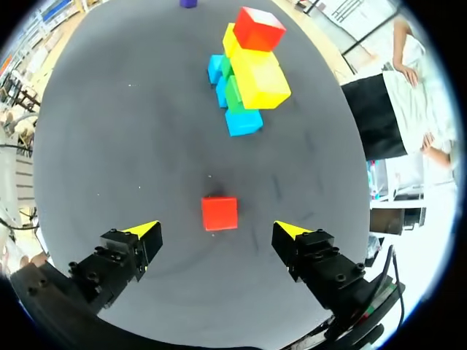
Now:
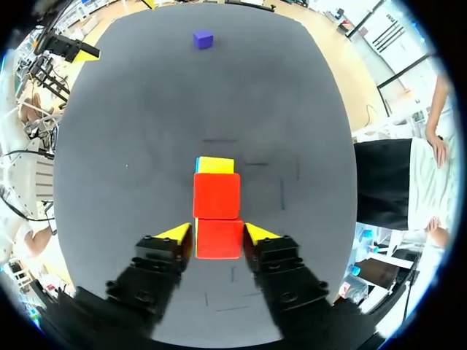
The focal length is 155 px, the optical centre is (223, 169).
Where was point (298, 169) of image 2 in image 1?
[298, 80]
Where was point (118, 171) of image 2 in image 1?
[119, 94]
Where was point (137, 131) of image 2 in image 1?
[141, 58]
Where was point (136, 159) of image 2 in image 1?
[142, 77]
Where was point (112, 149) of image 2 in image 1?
[112, 78]
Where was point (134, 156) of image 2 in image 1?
[139, 76]
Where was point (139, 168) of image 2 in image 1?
[145, 84]
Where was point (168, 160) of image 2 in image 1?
[178, 71]
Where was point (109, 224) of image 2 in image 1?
[104, 160]
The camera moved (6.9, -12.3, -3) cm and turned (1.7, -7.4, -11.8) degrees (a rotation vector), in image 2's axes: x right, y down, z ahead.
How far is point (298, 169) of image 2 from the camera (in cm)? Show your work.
Match in image 1: (298, 80)
Lens distortion: too large to triangulate
Depth by eye ≈ 23.6 cm
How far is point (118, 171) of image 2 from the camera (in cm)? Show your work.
Match in image 1: (119, 94)
Lens distortion: too large to triangulate
Depth by eye ≈ 20.2 cm
